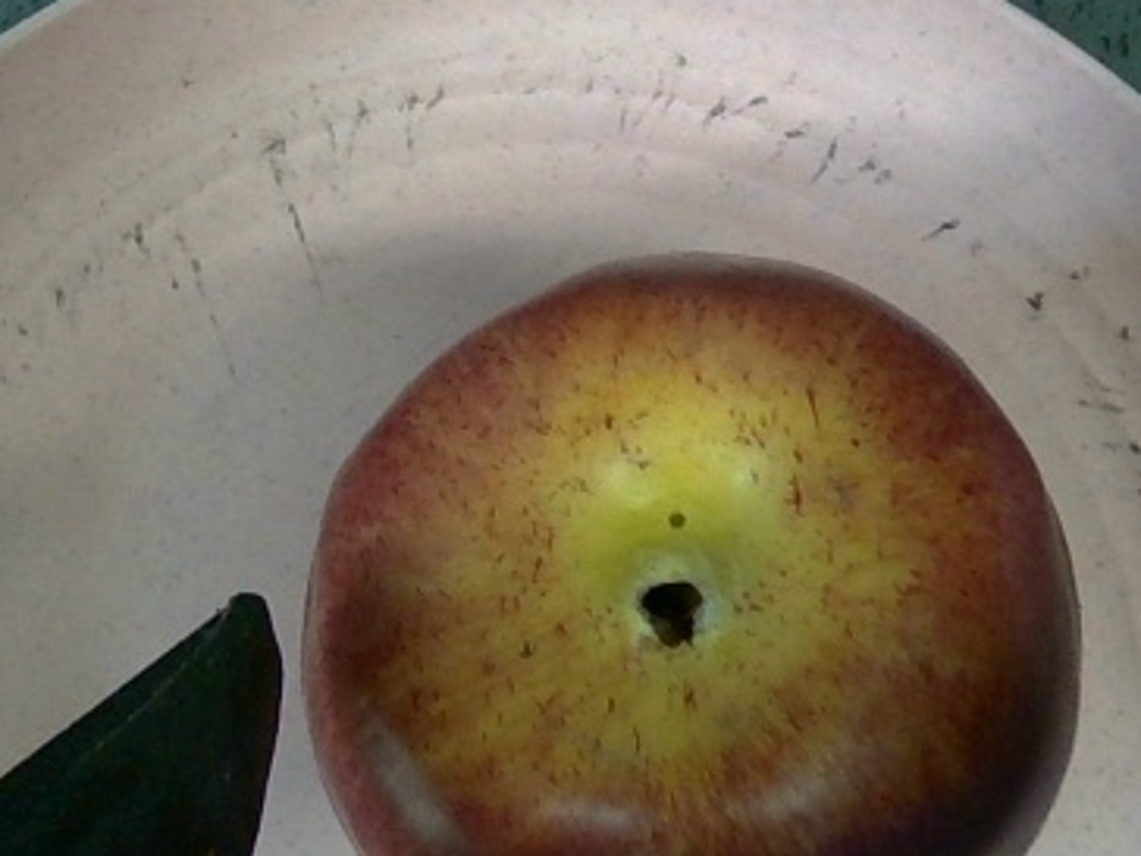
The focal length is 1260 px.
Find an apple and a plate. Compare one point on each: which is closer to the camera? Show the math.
Apple: pixel (691, 628), depth ≈ 10.1 cm
Plate: pixel (36, 393), depth ≈ 17.0 cm
Comparison: 10.1 < 17.0
Closer to the camera: apple
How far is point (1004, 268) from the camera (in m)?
0.191
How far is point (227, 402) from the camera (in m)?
0.175
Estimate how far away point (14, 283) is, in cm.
17.1
